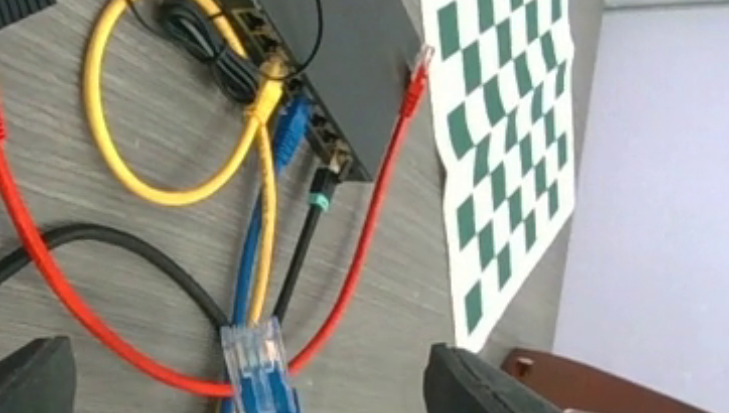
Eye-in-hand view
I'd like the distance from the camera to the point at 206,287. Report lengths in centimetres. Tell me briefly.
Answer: Roughly 39.6 centimeters.
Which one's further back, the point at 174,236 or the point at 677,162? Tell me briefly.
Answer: That would be the point at 677,162.
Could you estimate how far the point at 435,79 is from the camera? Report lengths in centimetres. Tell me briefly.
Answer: 61.4 centimeters from the camera.
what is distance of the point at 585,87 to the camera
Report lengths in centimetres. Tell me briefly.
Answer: About 97.9 centimeters.
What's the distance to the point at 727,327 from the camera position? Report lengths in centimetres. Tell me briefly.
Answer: It's about 90.4 centimeters away.
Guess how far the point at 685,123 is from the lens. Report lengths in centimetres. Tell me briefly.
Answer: Approximately 98.0 centimeters.
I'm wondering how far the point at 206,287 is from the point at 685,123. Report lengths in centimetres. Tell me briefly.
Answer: approx 72.6 centimeters
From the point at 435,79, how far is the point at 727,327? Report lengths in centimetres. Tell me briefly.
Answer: 47.3 centimeters or so.
